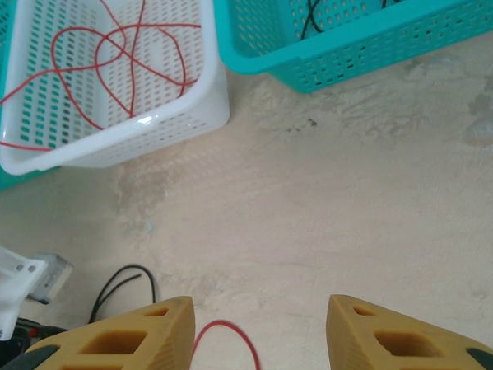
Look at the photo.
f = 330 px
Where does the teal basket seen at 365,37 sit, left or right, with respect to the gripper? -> right
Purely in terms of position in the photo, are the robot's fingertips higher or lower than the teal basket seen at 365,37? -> lower
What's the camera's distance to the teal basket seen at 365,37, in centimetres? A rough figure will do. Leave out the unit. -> 21
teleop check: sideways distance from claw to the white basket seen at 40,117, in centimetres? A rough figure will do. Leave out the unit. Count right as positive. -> -26
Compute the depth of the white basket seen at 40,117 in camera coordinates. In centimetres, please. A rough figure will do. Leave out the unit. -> 38
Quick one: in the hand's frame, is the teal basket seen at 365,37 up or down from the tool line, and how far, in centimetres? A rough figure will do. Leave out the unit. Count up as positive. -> 7
